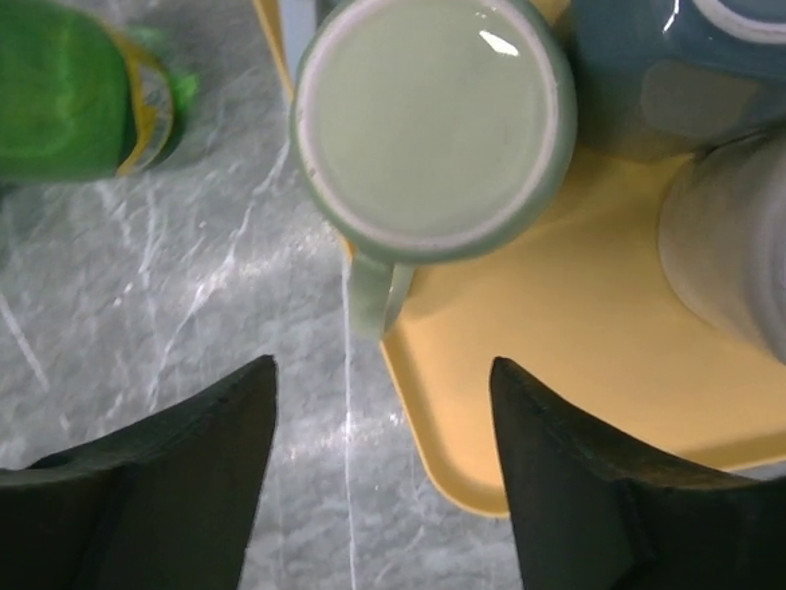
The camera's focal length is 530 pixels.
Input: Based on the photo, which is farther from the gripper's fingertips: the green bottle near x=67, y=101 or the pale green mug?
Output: the green bottle
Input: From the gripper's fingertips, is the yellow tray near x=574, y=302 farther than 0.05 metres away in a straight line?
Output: yes
